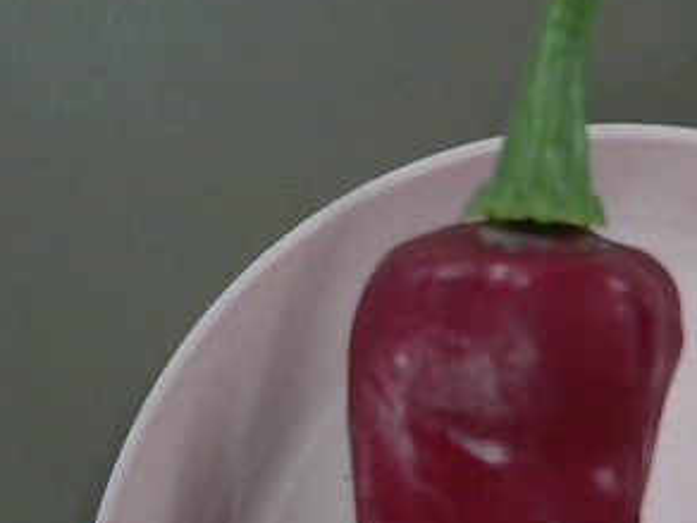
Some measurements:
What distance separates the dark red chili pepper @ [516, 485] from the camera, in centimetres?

11.8

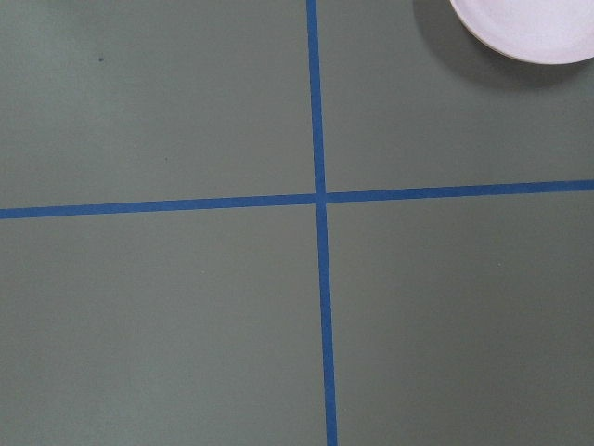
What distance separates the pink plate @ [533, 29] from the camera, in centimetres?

41.1

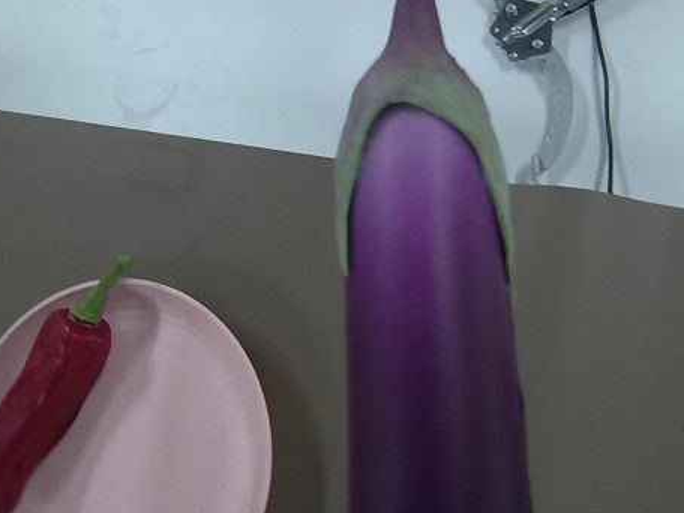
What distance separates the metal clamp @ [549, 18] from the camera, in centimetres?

50.7

